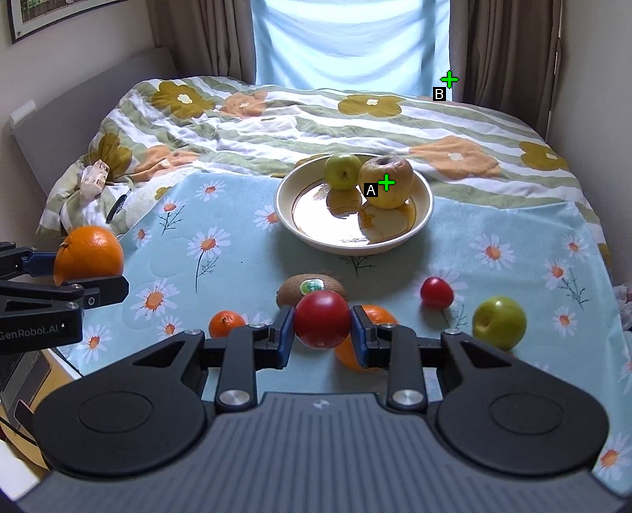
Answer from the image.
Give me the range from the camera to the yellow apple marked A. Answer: approximately 338 millimetres
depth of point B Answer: approximately 1313 millimetres
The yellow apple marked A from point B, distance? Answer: approximately 1418 millimetres
